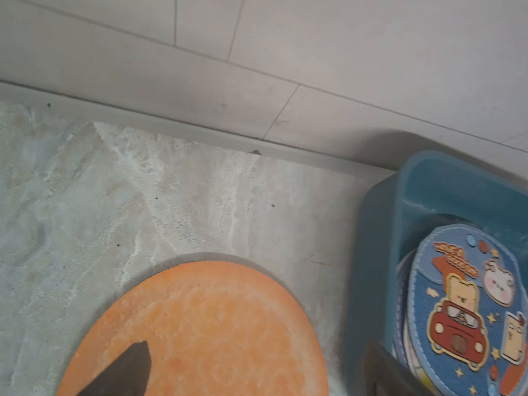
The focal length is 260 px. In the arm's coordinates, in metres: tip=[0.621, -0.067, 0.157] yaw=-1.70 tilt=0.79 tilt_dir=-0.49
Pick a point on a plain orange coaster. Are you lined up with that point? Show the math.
Plain orange coaster: at (211, 320)
Where the gripper would land if lowered straight down: (210, 304)
Error right in the image ≈ 0.002 m
Error up in the image ≈ -0.012 m
Image right, in the arm's axes = (cos(yaw), sin(yaw)) = (cos(-1.70), sin(-1.70)) = (-0.129, -0.992)
Image up, in the arm's axes = (-sin(yaw), cos(yaw)) = (0.992, -0.129)
Move = error right * image right + error up * image up = 0.002 * (-0.129, -0.992) + (-0.012) * (0.992, -0.129) = (-0.012, 0.000) m
Goal = tip + move = (0.621, -0.067) + (-0.012, 0.000) = (0.609, -0.067) m
Distance to move = sqrt((-0.012)^2 + 0.000^2) = 0.012 m
Lined up (within 0.02 m)? 0.012 < 0.02, so yes
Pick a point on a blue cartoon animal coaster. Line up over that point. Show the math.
Blue cartoon animal coaster: at (466, 313)
Where the gripper would land if lowered straight down: (210, 304)
Error right in the image ≈ 0.262 m
Error up in the image ≈ -0.017 m
Image right, in the arm's axes = (cos(yaw), sin(yaw)) = (cos(-1.70), sin(-1.70)) = (-0.129, -0.992)
Image up, in the arm's axes = (-sin(yaw), cos(yaw)) = (0.992, -0.129)
Move = error right * image right + error up * image up = 0.262 * (-0.129, -0.992) + (-0.017) * (0.992, -0.129) = (-0.051, -0.258) m
Goal = tip + move = (0.621, -0.067) + (-0.051, -0.258) = (0.570, -0.325) m
Distance to move = sqrt((-0.051)^2 + (-0.258)^2) = 0.263 m
Lined up to begin with (within 0.02 m)? 0.263 >= 0.02, so no
